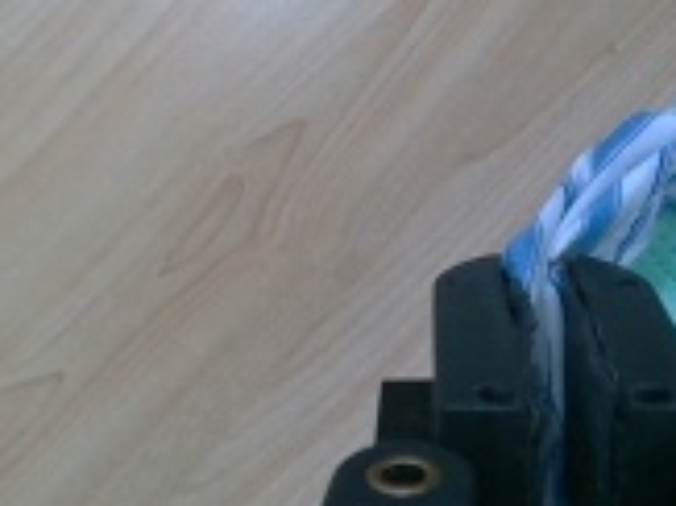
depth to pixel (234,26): 0.30 metres
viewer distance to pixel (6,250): 0.27 metres
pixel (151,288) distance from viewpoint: 0.26 metres
